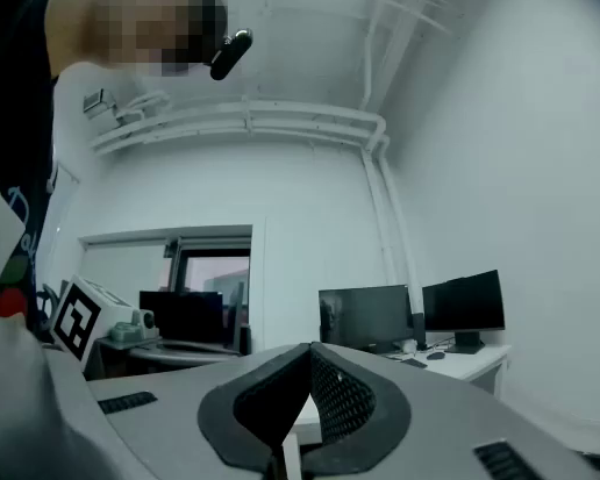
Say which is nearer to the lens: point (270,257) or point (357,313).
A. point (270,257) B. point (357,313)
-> B.
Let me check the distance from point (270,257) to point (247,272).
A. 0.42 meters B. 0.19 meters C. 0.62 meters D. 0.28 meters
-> D.
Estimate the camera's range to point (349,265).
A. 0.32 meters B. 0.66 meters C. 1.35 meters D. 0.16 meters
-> C.
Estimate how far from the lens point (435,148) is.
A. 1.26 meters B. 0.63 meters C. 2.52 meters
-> A.
